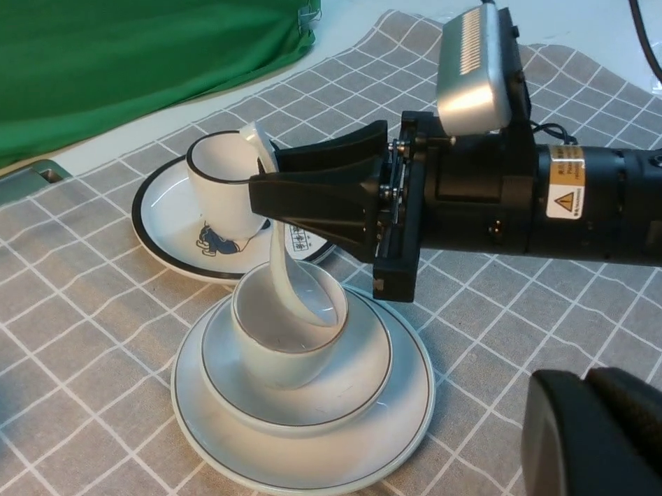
more distant: pixel (11, 283) or pixel (275, 181): pixel (11, 283)
depth excess of the shallow pale bowl seen at (334, 391) over pixel (475, 69): 167 mm
pixel (339, 429) camera distance: 419 mm
the small pale handleless cup seen at (274, 354) camera distance: 380 mm
depth at the plain glossy white ceramic spoon seen at (282, 263): 384 mm
pixel (59, 190) depth from viewpoint: 596 mm
pixel (634, 139) depth (from camera): 748 mm
range to pixel (13, 438): 408 mm
